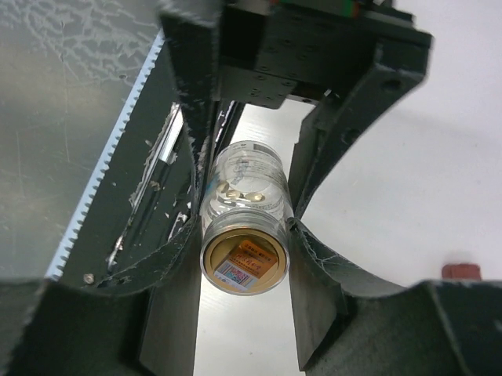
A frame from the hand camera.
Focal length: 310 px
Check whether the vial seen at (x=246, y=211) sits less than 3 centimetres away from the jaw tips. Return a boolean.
True
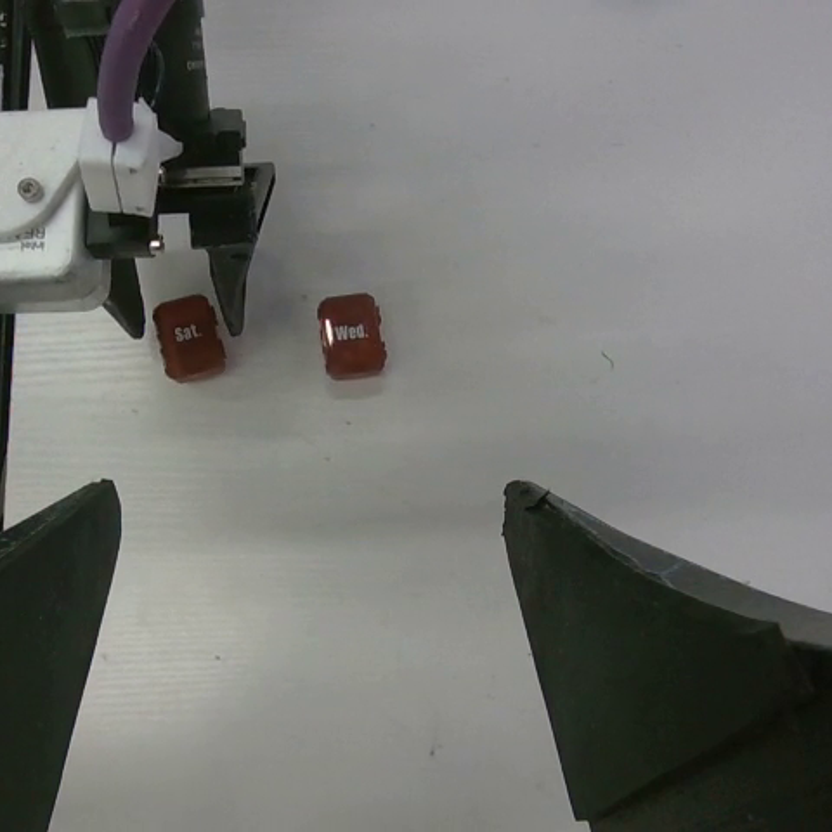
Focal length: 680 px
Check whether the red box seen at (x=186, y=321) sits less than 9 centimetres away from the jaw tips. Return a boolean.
False
